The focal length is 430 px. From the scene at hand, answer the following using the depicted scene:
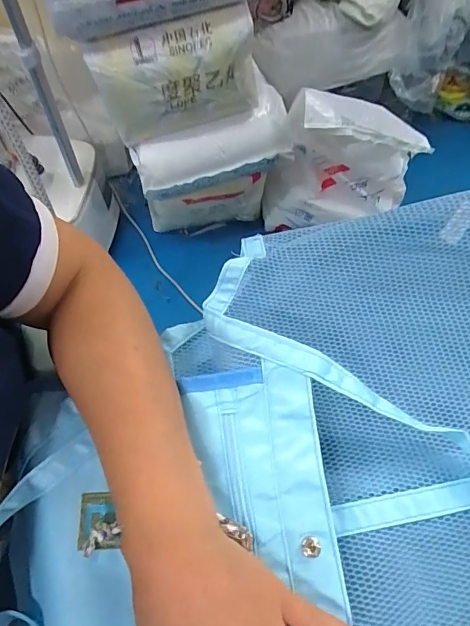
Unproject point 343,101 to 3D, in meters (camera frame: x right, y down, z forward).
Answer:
(0.233, -0.455, 0.955)

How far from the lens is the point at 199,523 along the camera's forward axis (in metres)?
0.25

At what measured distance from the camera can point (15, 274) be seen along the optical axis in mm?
263

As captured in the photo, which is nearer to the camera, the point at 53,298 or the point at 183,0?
the point at 53,298

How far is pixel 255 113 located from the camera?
91.9cm

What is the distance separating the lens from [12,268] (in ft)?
0.85

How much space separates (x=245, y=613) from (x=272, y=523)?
5.5 centimetres

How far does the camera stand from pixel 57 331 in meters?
0.30

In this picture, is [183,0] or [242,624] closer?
[242,624]

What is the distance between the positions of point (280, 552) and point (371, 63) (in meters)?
1.11

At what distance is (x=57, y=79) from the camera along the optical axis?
103.7 cm

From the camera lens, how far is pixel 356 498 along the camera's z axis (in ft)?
1.00

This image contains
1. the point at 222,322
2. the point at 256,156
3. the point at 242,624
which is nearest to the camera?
the point at 242,624

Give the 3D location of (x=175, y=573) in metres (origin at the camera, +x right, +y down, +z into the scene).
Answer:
(-0.032, 0.141, 0.230)

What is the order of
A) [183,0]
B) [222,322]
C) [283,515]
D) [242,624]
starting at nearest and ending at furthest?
[242,624], [283,515], [222,322], [183,0]

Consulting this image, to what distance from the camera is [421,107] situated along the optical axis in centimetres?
120.1

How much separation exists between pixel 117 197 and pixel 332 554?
1128 mm

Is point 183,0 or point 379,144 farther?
point 379,144

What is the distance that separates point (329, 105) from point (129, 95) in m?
0.41

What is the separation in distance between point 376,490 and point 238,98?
786 millimetres

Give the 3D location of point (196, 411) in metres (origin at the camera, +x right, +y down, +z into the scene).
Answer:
(-0.027, 0.069, 0.303)

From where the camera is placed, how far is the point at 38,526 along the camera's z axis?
298 millimetres

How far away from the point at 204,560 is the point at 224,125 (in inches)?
33.55
